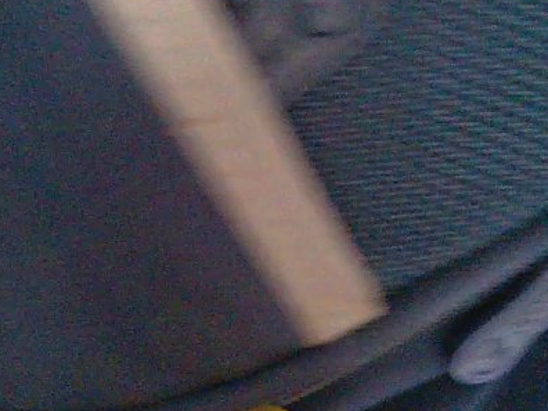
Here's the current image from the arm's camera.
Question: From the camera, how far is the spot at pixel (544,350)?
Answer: Close to 0.123 m.

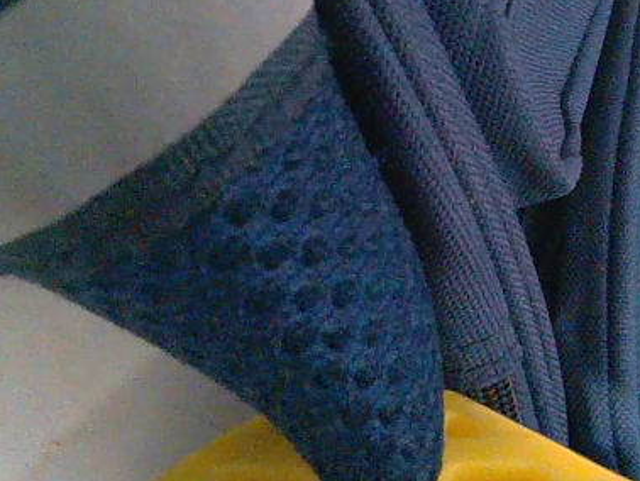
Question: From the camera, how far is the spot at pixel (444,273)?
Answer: Close to 0.080 m.

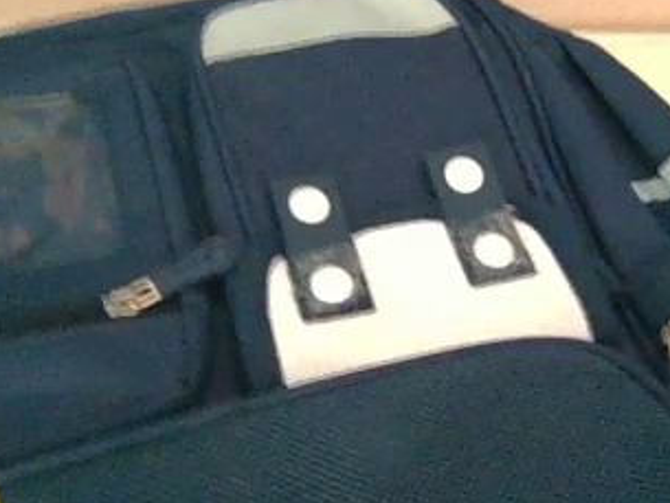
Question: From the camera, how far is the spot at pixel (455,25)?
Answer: Close to 0.363 m.

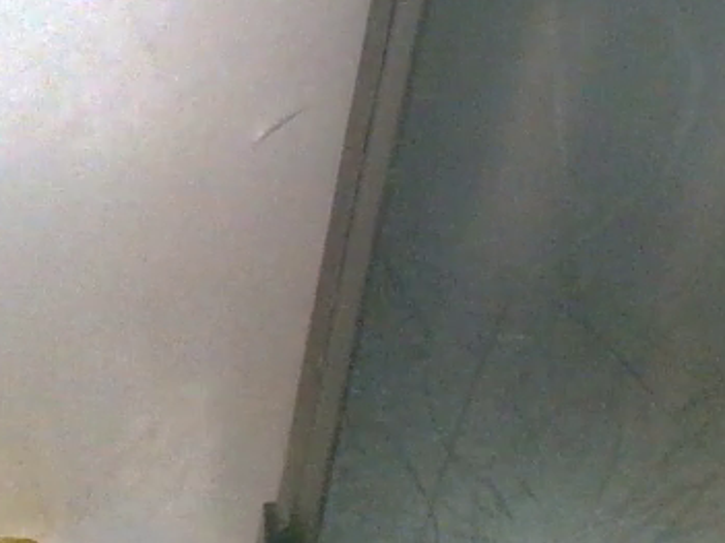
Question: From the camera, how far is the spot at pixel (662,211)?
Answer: Close to 0.070 m.

